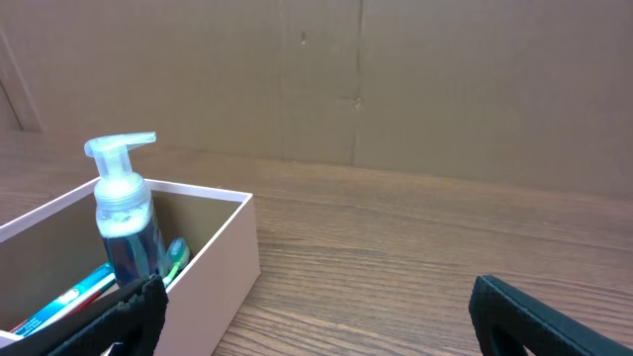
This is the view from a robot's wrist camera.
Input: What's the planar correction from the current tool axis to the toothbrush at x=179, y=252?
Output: Left by 15.0 cm, down by 15.3 cm
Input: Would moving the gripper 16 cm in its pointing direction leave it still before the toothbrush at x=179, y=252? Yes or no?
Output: Yes
